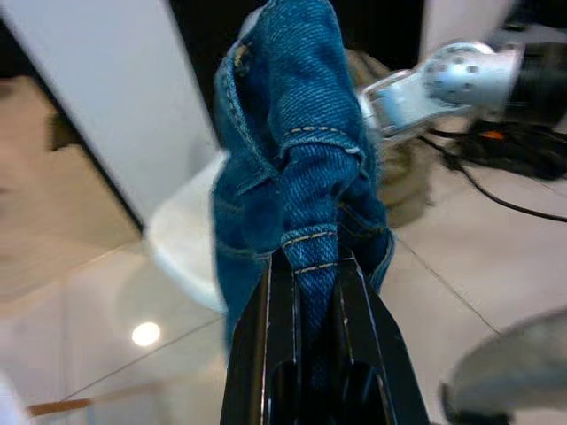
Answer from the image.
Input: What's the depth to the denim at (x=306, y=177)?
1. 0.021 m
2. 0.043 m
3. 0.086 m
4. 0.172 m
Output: 3
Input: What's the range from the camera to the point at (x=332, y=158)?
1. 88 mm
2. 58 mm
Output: 1
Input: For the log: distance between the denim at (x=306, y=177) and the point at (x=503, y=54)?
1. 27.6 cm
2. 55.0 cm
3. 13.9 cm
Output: 1
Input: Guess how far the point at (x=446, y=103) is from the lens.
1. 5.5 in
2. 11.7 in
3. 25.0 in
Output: 2
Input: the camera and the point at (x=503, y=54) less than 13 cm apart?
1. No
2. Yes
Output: 1
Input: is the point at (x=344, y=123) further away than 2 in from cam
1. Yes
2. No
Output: 1
